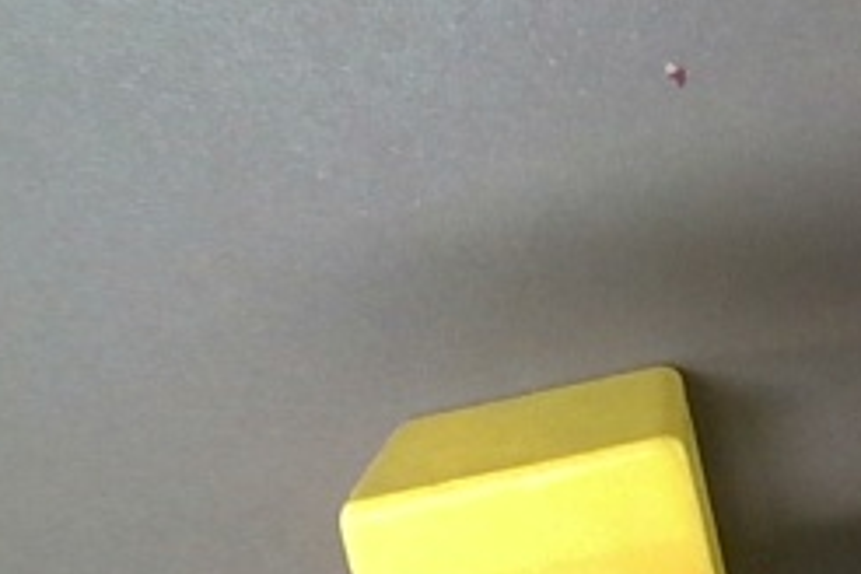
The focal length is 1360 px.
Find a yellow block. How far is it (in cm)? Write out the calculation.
Position in the image: (554, 491)
Edge pixels: (347, 555), (703, 479)
Size in the image = √((703 - 347)² + (555 - 479)²) = 364 px
Real size ≈ 5.0 cm
Distance from the camera = focal length · real size / size in the image = 1360 · 5.0 / 364 = 18.7 cm
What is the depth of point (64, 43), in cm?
22.5
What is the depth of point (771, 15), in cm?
22.2
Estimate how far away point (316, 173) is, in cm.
22.8
